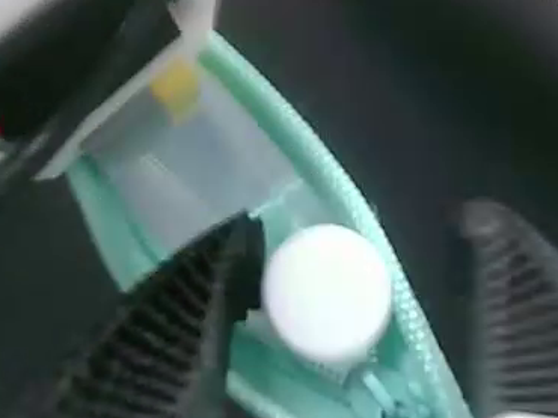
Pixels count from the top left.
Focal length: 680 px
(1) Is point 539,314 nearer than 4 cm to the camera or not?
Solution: Nope
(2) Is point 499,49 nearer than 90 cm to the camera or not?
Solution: Yep
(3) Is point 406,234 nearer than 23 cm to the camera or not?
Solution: Nope
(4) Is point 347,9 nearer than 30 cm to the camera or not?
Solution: Nope
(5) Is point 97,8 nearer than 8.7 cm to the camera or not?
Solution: Nope
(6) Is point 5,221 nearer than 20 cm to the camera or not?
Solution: Nope
